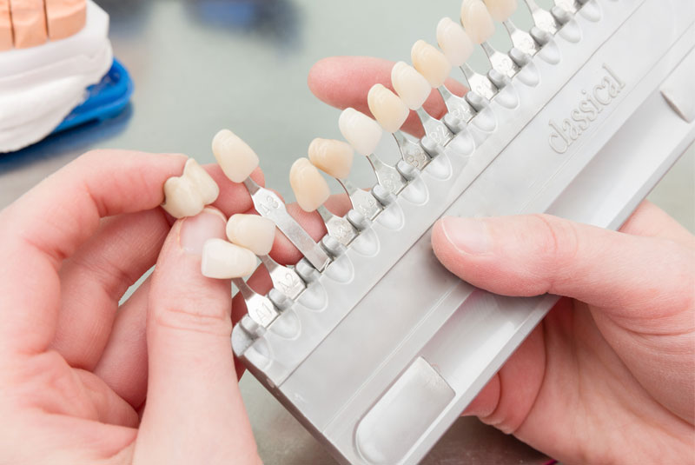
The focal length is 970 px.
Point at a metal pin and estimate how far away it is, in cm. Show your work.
Pixel: (287, 223)
Edges: (245, 179), (326, 266)
Apparent span = √((326 - 245)² + (266 - 179)²) = 119 px
True span ≈ 3.0 cm
Depth = focal length × true span / apparent span = 970 × 3.0 / 119 = 24.5 cm
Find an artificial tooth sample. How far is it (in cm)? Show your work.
Pixel: (189, 191)
Edges: (168, 212), (208, 174)
Apparent span = √((208 - 168)² + (212 - 174)²) = 55 px
True span ≈ 1.4 cm
Depth = focal length × true span / apparent span = 970 × 1.4 / 55 = 24.7 cm
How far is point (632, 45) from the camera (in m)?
0.276
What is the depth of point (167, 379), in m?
0.220
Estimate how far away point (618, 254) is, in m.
0.250
